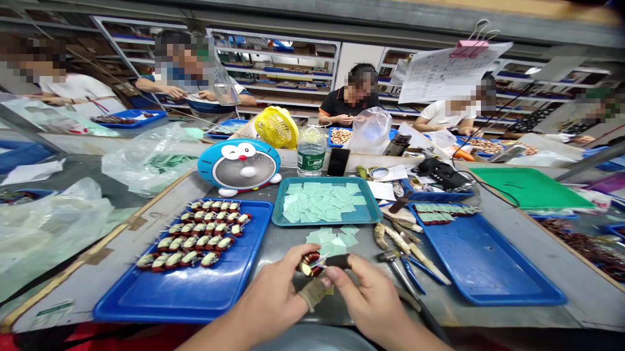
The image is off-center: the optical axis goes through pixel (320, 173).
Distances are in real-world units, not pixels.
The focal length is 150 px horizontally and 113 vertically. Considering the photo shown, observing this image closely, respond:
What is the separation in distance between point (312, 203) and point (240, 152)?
0.305m

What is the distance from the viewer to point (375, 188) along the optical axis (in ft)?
2.028

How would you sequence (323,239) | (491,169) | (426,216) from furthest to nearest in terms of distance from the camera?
(491,169)
(426,216)
(323,239)

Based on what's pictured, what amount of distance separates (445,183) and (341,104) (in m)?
0.989

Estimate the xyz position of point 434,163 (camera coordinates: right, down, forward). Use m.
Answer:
(0.436, -0.050, 0.589)

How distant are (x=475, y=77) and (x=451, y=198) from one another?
1.889 ft

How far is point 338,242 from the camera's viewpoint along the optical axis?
0.432m

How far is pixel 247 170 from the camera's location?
48.2 cm

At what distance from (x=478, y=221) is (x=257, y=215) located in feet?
2.529

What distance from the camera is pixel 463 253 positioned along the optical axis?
0.456 m

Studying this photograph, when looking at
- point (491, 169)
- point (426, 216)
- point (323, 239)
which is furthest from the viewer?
point (491, 169)

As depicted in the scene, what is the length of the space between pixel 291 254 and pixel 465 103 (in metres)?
1.327

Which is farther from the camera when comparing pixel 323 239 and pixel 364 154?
pixel 364 154

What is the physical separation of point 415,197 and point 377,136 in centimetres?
37.5

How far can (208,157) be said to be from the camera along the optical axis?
1.359ft

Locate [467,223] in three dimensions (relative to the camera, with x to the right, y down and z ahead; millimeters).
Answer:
(514, 234, 541)

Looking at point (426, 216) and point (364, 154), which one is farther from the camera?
point (364, 154)

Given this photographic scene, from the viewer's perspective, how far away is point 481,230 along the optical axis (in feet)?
1.747

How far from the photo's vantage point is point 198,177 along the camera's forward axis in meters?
0.502

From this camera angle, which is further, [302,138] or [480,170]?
[480,170]

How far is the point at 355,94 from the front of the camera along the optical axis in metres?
1.125

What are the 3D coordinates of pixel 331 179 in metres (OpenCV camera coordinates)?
(0.046, 0.031, 0.638)

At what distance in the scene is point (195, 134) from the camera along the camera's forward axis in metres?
0.914
